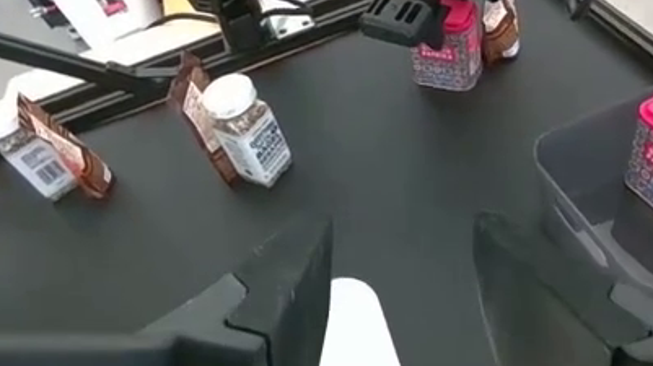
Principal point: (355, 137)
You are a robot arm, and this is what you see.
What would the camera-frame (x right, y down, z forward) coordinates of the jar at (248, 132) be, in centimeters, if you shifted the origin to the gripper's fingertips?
(-10.6, -2.3, 35.1)

